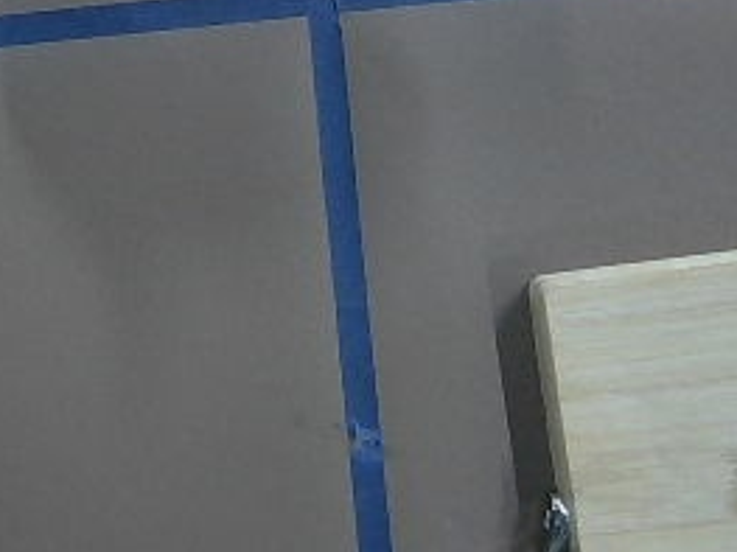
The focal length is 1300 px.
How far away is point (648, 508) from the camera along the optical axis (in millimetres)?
382

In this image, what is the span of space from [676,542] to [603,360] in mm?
53

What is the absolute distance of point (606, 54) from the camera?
0.392 metres

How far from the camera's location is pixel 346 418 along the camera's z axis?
389 mm

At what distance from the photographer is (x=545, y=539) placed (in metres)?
0.389

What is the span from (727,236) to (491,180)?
0.224 feet

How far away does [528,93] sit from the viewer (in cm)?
39.1

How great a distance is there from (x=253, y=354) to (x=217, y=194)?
0.048 metres

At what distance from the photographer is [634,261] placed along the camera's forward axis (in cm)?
39.4

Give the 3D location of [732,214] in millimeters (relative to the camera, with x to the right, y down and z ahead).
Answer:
(103, -18, 396)

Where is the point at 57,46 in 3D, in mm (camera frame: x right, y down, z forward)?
(-92, -68, 378)

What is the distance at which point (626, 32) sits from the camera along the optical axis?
392mm

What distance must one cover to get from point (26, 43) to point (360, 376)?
140 mm

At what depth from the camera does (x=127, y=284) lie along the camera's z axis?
382mm

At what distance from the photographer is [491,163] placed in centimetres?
39.0

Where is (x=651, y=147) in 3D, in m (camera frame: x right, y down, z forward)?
(0.081, -0.038, 0.394)

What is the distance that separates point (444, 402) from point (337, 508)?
4.4cm

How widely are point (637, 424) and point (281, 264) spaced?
4.23 inches
